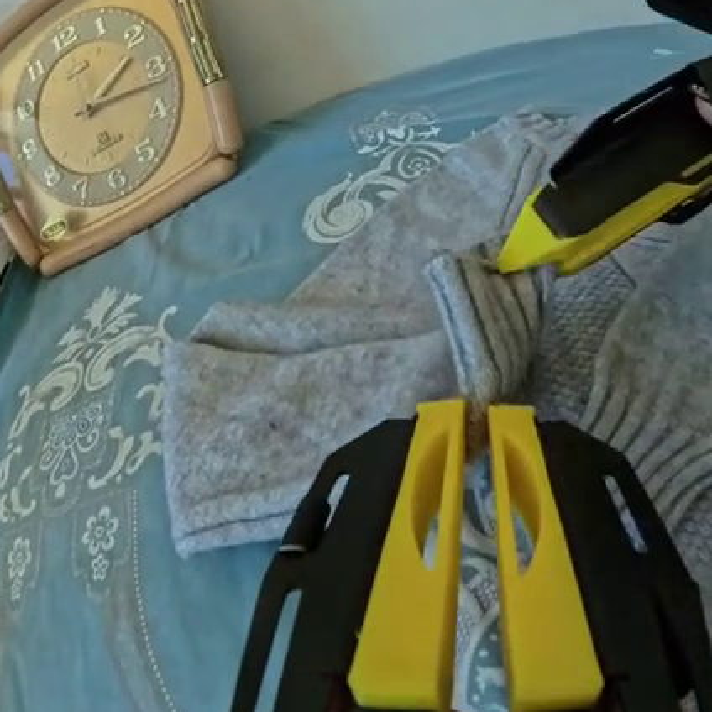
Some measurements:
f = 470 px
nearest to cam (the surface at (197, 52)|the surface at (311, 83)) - The surface at (197, 52)
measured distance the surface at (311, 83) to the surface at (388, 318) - 0.430 m
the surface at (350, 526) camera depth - 0.085 m
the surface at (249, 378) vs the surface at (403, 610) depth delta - 0.189 m
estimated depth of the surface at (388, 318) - 0.260 m
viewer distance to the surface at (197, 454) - 0.237 m
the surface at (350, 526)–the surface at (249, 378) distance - 0.181 m
